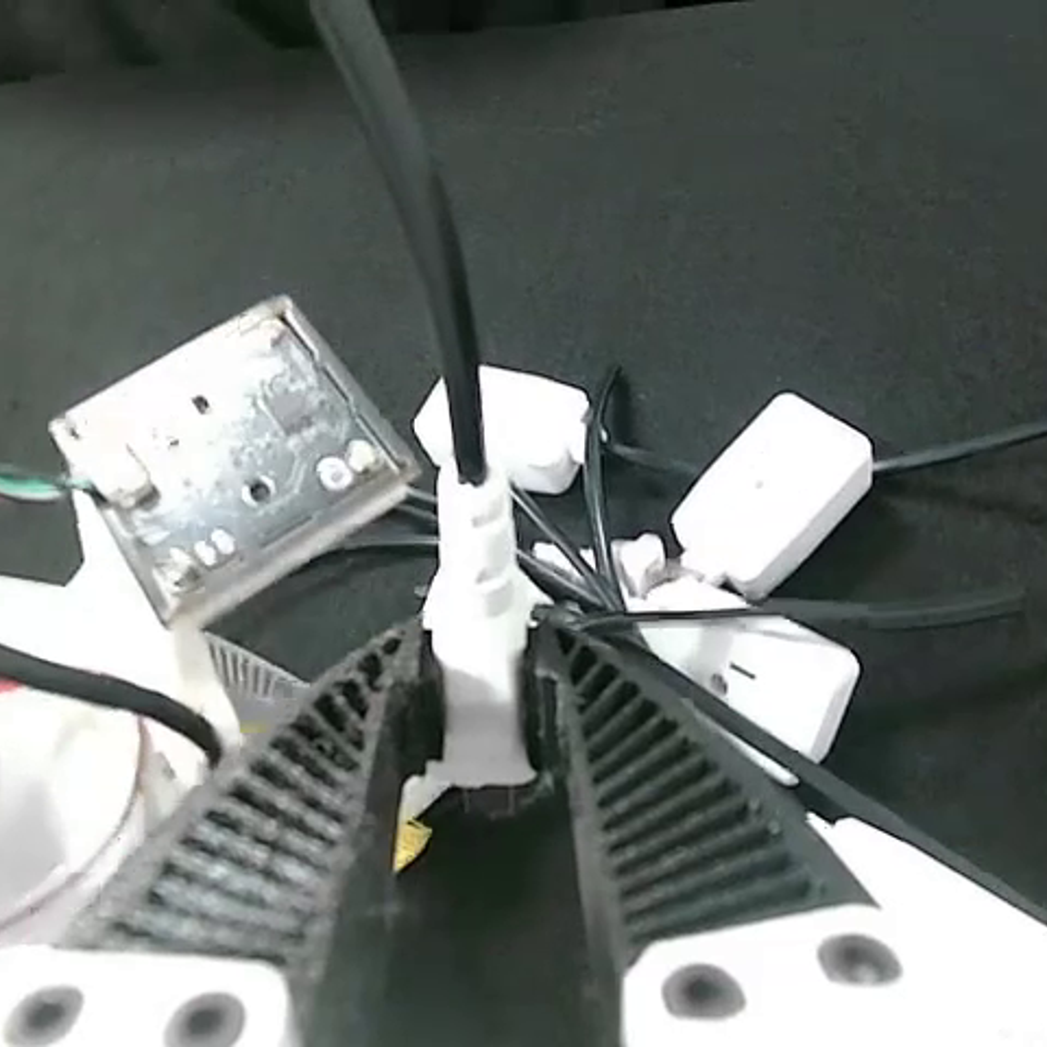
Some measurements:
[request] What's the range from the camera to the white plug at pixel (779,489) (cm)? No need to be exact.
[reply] 25 cm
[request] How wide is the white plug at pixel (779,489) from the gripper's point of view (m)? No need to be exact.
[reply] 0.03 m
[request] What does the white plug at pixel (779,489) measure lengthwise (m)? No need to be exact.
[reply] 0.05 m
